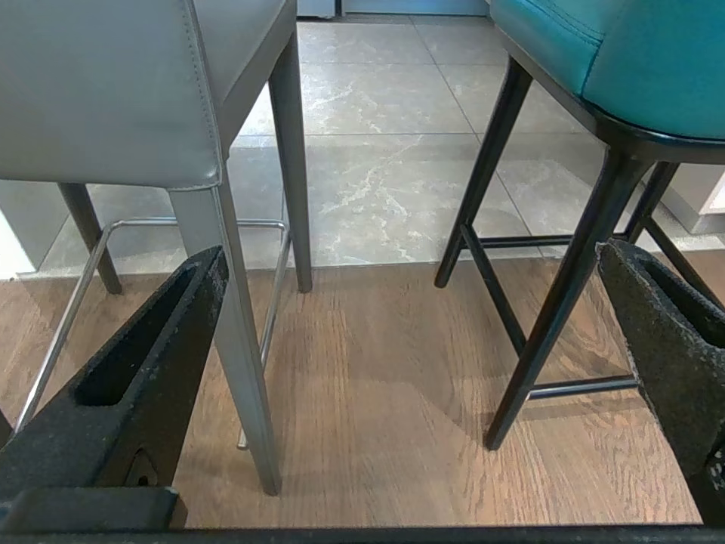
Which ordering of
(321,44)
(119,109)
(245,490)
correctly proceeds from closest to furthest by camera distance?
1. (119,109)
2. (245,490)
3. (321,44)

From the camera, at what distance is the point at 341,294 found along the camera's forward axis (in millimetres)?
1017

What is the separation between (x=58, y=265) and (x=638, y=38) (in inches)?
43.27

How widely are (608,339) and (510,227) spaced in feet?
1.202

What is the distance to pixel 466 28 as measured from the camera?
2.208 metres

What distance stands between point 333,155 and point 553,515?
3.463 ft

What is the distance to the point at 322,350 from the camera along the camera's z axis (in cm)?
91.4

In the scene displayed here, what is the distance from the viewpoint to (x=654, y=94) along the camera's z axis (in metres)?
0.404

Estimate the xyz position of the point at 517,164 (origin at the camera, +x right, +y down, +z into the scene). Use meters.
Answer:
(0.454, -0.313, 1.406)

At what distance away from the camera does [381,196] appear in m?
1.272

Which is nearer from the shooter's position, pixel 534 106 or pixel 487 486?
pixel 487 486

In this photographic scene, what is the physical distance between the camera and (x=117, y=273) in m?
1.037

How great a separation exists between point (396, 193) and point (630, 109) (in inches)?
34.44

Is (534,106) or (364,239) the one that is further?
(534,106)

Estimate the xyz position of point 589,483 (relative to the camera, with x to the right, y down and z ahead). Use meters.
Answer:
(0.355, 0.330, 0.743)

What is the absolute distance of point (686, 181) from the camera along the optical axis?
1126 millimetres

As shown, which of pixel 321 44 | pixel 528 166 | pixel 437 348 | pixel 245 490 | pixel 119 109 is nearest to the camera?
pixel 119 109

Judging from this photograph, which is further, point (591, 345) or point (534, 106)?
point (534, 106)

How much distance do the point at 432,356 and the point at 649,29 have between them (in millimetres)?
645

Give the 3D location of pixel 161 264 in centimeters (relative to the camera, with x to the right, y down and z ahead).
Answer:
(-42.9, -1.7, 106.2)

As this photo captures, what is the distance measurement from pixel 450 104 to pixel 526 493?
4.305 feet

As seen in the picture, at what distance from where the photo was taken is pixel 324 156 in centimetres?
141.1

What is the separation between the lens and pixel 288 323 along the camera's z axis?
3.146 feet
